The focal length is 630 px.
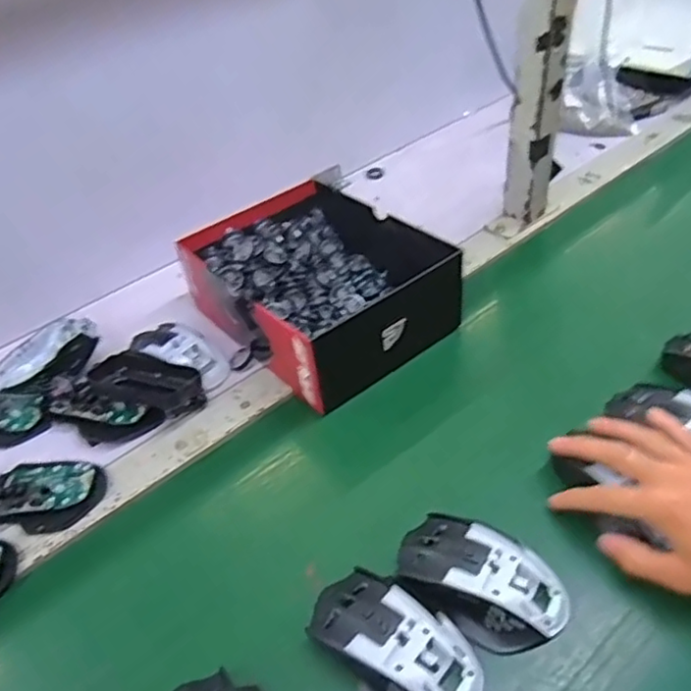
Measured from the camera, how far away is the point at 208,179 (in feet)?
3.18

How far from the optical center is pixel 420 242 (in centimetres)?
64.5

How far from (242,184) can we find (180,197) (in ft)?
0.32

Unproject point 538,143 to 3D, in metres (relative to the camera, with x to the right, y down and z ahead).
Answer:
(0.214, -0.223, 0.720)

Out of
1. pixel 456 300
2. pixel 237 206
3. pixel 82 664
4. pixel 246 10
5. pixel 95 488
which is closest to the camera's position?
pixel 95 488

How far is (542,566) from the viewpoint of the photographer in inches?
16.71

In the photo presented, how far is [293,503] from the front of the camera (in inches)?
35.38

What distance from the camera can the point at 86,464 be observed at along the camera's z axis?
1.795ft

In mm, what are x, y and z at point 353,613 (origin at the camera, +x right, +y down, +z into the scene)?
(5, 174, 398)

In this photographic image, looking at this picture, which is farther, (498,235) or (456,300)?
(498,235)

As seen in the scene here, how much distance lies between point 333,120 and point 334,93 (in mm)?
37

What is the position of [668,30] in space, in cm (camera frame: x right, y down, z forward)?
(54.1, -52.4, 109.9)

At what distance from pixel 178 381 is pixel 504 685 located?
0.37 meters

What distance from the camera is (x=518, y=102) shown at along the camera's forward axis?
0.71m

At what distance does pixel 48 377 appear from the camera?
0.62m

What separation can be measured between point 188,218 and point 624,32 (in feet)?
2.61

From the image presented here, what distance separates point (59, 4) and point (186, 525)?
660mm

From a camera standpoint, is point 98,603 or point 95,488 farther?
point 98,603

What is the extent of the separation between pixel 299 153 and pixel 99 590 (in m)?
0.68

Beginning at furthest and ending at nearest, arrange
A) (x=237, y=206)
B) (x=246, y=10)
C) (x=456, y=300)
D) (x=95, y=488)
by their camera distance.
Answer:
1. (x=237, y=206)
2. (x=246, y=10)
3. (x=456, y=300)
4. (x=95, y=488)

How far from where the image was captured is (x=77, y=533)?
0.51 m

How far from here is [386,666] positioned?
0.37 m

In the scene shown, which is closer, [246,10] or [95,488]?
[95,488]
